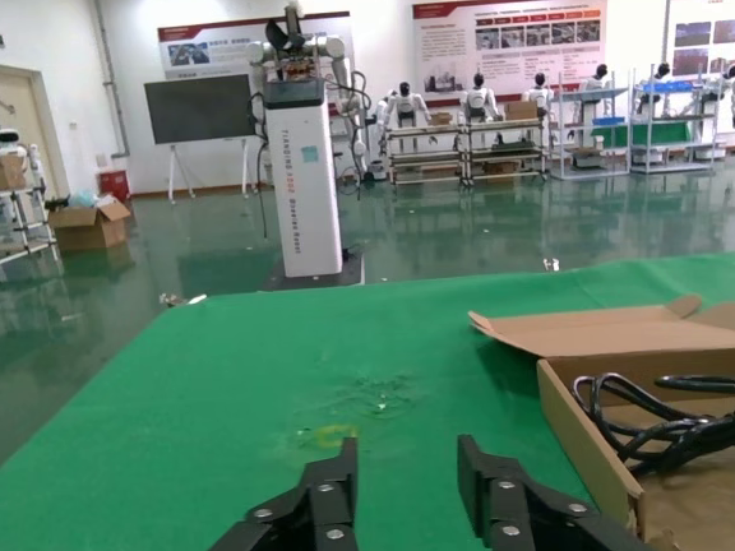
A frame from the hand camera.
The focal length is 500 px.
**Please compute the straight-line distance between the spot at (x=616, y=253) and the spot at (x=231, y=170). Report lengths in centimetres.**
Approx. 491.8 centimetres

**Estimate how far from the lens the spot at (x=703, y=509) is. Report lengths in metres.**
Approx. 0.366 metres

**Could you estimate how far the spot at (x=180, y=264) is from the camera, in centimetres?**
Approx. 399.4 centimetres

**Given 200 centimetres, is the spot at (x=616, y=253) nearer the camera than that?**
Nope

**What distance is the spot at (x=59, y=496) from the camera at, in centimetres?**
Approx. 45.2 centimetres

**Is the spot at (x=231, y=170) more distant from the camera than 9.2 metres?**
Nope

